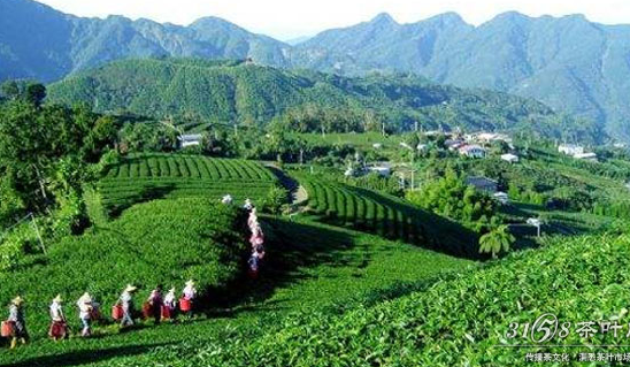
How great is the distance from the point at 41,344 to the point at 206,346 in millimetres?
12021

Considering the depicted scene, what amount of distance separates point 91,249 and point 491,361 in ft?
90.9

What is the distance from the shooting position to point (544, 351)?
901 centimetres

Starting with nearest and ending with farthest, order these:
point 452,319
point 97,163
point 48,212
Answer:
point 452,319 < point 48,212 < point 97,163

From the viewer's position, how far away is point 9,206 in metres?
50.5

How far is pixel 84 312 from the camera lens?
25.0 m

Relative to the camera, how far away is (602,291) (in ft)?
36.8

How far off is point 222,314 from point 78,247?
31.3 ft

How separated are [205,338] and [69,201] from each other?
30.3 meters

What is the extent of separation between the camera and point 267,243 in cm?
3754

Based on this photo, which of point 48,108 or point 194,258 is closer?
point 194,258

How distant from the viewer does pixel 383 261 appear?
3856 cm

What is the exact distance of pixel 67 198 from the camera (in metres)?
48.9

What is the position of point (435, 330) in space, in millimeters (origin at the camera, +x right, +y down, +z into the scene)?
(2075, 2541, 11630)

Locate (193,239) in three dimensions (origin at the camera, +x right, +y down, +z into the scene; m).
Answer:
(-6.14, 2.85, 34.24)

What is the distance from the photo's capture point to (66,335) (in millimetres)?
25151

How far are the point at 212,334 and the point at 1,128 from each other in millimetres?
41982

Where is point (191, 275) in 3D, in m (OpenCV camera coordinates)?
(-5.64, 4.20, 30.90)

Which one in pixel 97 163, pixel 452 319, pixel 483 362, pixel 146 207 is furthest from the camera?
pixel 97 163

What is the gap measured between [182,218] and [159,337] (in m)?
13.4

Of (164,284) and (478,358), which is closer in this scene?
(478,358)

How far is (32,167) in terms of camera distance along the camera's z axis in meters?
58.9

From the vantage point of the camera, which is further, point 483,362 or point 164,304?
point 164,304
